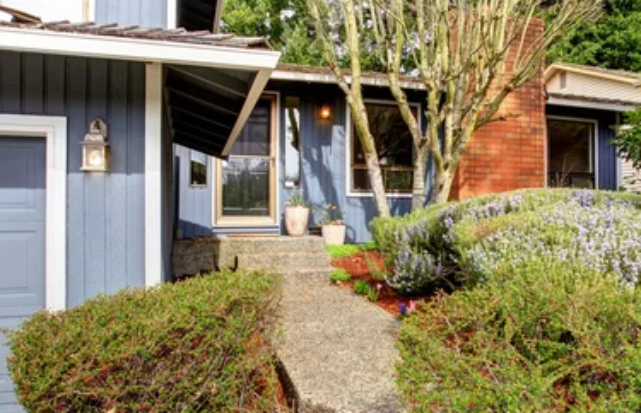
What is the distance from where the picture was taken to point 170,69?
470 cm

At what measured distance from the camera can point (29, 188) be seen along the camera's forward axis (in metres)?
4.36

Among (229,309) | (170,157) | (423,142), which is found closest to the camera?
(229,309)

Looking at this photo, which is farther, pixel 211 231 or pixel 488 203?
pixel 211 231

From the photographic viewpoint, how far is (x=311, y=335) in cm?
440

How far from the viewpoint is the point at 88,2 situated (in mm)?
5646

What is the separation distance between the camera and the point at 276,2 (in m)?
17.4

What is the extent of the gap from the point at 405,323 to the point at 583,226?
2.03m

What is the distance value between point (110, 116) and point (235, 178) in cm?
504

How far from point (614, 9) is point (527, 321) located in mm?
18465

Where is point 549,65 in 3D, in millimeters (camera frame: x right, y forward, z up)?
(6341, 14247, 3899)

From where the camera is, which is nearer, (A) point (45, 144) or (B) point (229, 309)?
(B) point (229, 309)

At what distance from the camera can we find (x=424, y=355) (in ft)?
6.16

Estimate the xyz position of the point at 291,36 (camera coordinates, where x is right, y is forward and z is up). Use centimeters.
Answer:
(-78, 1611, 496)

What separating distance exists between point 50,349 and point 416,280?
322 cm

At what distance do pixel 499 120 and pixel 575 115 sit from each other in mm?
3804

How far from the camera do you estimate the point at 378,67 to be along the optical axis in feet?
53.3

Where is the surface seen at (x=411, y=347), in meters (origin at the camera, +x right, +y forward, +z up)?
(0.35, 2.01, -0.55)

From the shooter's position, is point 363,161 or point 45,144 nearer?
point 45,144

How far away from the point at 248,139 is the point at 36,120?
17.1 feet

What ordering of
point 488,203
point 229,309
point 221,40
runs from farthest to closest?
point 488,203 → point 221,40 → point 229,309

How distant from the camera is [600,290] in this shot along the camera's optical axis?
2231 millimetres

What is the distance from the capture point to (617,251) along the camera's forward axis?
3.06 m
